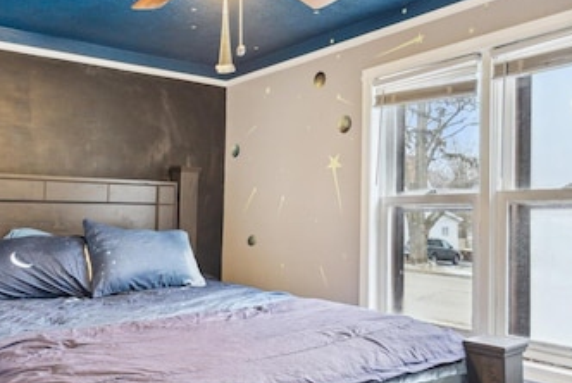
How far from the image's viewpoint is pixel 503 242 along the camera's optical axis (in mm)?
2468

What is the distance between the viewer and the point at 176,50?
11.8 ft

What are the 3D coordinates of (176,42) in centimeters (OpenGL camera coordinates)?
(-68, 90, -343)

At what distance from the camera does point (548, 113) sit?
2409mm

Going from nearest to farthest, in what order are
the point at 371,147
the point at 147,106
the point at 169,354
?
the point at 169,354
the point at 371,147
the point at 147,106

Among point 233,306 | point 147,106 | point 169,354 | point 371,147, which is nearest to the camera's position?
point 169,354

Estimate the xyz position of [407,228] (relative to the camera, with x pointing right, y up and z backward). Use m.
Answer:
(0.64, -0.21, -2.93)

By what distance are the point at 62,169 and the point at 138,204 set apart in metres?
0.51

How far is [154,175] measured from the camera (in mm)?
3715

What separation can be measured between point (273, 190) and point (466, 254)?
1430mm

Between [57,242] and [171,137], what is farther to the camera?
[171,137]

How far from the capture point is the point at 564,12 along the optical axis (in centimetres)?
230

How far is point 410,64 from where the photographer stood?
285cm

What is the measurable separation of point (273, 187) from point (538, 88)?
1.73 meters

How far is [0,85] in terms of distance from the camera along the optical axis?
10.3 ft

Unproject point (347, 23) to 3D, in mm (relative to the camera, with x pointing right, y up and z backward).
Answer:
(333, 922, -3162)

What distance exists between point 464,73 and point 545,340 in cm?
127

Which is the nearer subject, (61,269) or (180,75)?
(61,269)

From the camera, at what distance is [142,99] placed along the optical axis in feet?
12.0

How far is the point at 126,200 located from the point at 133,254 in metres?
0.73

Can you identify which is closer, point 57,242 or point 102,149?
point 57,242

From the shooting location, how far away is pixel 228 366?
55.9 inches

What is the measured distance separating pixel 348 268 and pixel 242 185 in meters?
1.18
